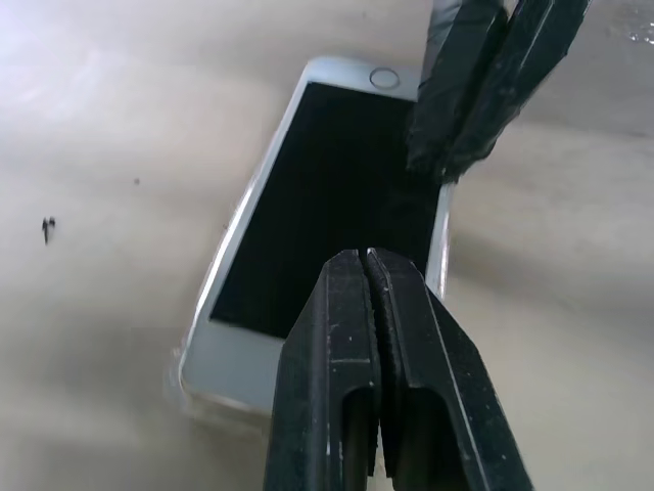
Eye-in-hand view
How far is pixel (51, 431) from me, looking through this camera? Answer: 3.6 inches.
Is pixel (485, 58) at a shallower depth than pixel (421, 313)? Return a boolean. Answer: false
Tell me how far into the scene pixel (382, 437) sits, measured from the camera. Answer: 2.5 inches, roughly.
